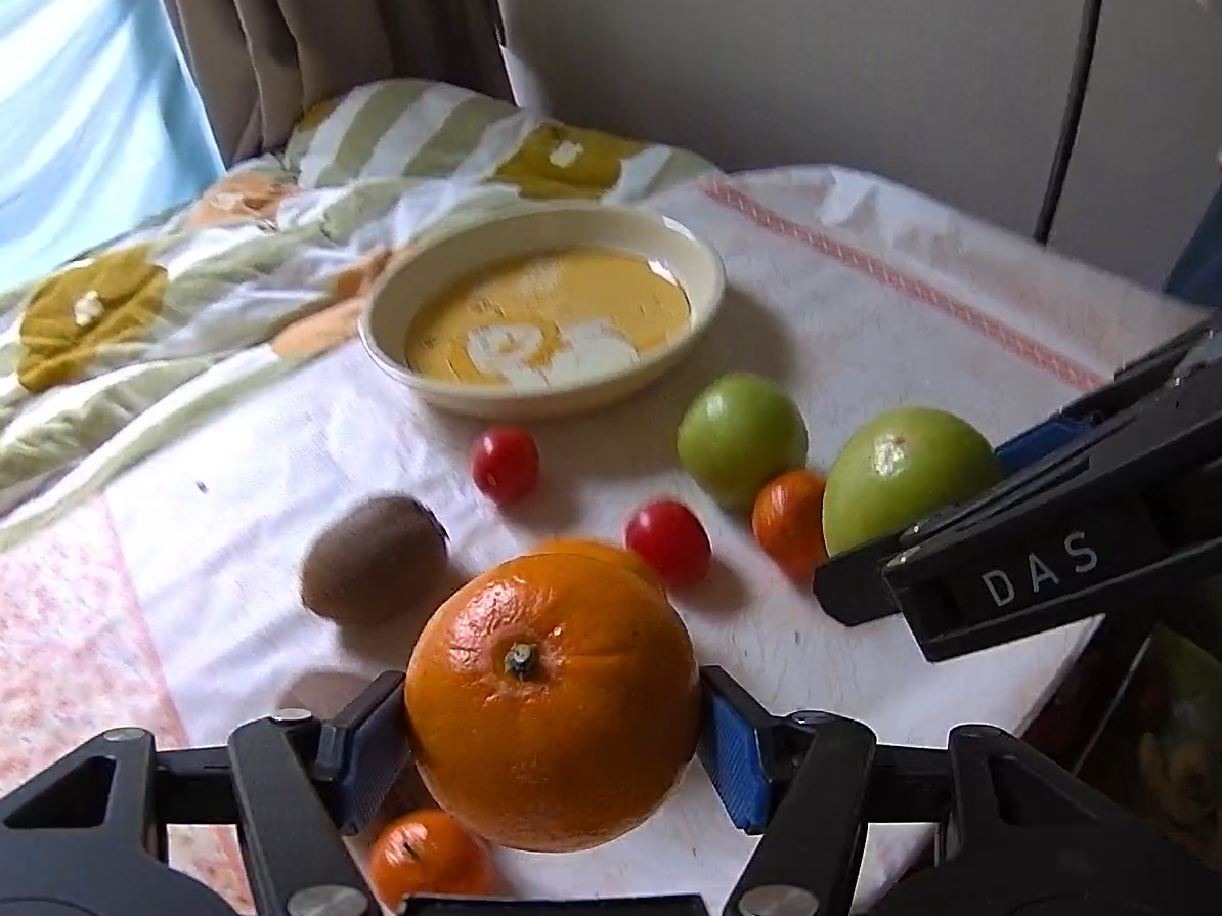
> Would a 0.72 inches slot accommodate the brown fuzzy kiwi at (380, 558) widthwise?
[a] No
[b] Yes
[a]
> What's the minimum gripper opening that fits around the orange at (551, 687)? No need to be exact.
2 inches
